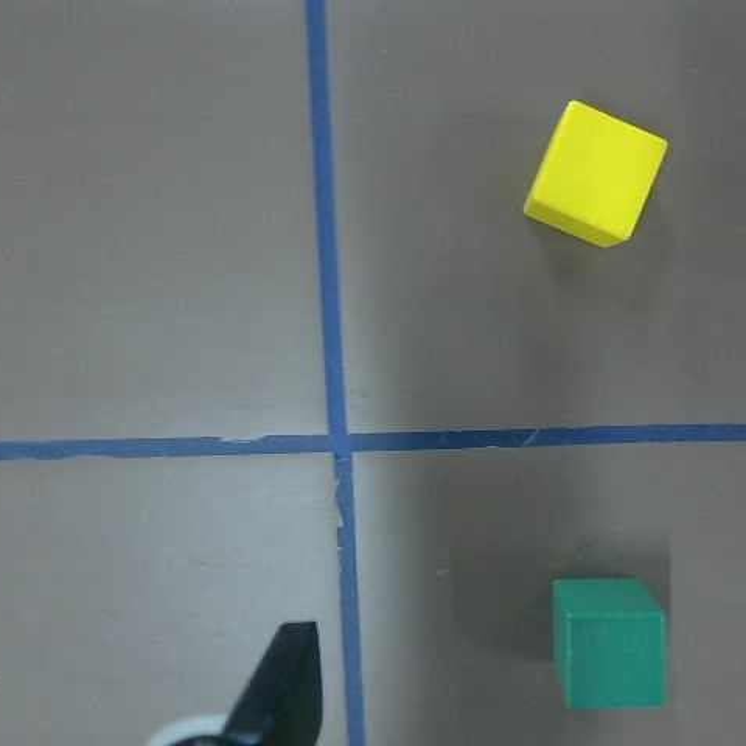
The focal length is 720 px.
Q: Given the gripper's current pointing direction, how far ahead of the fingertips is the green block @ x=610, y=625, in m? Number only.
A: 0.181
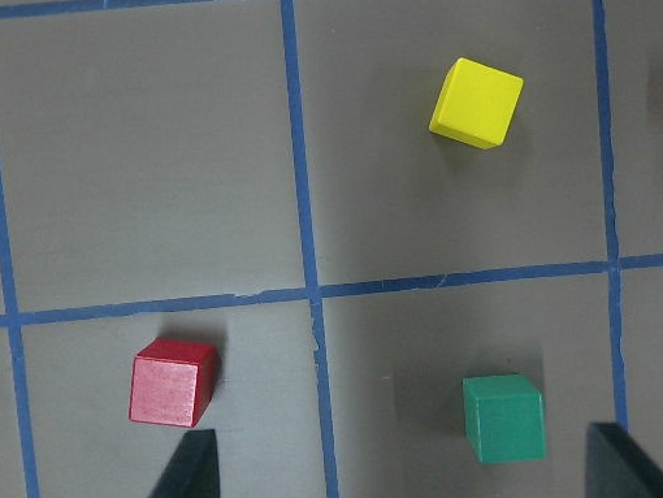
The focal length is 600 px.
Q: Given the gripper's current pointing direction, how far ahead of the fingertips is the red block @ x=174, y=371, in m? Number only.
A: 0.260
